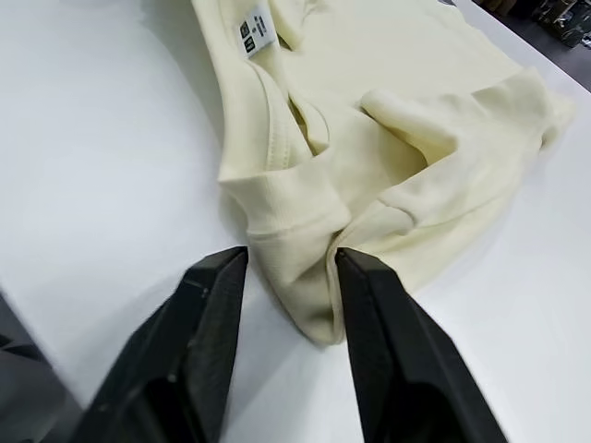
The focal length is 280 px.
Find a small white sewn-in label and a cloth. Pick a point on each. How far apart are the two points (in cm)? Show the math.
Small white sewn-in label: at (257, 34), depth: about 13.4 cm
Cloth: at (384, 131), depth: about 14.6 cm
Gap in the image plane: about 7.7 cm
Depth gap = 14.6 - 13.4 = 1.2 cm
Straight-line distance = sqrt(gap in the image plane^2 + depth gap^2) = sqrt(7.7^2 + 1.2^2) = 7.8 cm
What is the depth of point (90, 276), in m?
0.085
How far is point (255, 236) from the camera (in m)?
0.094
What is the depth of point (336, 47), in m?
0.190
